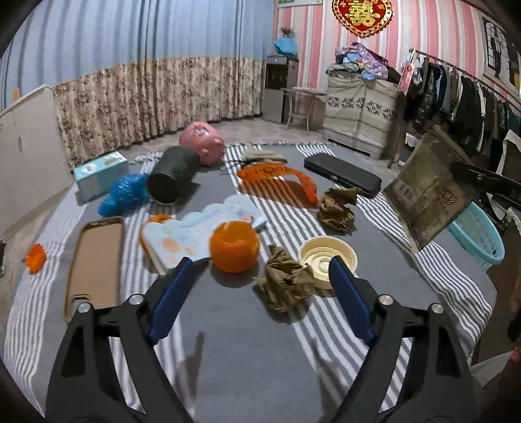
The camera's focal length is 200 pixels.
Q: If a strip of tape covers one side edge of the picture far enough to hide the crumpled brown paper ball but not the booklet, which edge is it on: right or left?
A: right
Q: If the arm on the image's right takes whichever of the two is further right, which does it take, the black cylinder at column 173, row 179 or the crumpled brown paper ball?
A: the crumpled brown paper ball
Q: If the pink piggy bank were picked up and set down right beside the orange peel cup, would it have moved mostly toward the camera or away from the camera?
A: toward the camera
